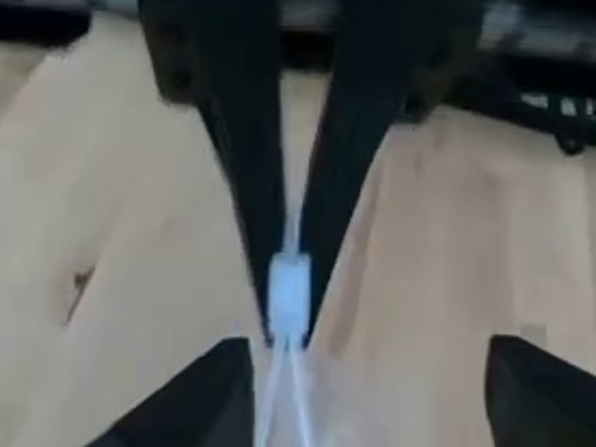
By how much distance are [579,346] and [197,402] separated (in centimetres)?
33.2

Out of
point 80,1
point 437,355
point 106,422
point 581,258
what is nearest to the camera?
point 80,1

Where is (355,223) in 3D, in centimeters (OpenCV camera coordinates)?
(3.2, 0.0, 39.7)

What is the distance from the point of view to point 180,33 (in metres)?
0.154

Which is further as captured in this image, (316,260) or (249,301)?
(249,301)

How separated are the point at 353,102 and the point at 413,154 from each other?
30.1 centimetres

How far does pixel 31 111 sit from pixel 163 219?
10.9 centimetres

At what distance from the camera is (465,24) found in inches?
6.01

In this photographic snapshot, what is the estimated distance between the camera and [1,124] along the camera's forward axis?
40.1 cm

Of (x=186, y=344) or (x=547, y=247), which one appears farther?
(x=547, y=247)

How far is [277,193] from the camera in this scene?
0.472ft

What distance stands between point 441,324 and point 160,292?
0.143 metres

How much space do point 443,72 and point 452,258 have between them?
24.4 cm

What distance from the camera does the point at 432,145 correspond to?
0.450 metres

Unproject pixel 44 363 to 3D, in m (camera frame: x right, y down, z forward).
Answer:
(-0.113, 0.063, 0.312)

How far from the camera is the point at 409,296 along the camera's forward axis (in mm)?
369

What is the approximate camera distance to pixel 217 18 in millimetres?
149

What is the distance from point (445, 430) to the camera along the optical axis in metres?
0.322

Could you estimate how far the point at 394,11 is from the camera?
149 millimetres

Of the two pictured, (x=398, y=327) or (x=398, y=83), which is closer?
(x=398, y=83)

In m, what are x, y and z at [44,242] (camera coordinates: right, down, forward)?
(-0.127, 0.010, 0.354)

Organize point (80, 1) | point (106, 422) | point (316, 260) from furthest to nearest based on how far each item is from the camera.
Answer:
point (106, 422), point (80, 1), point (316, 260)

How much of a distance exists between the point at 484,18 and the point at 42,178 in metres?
0.279
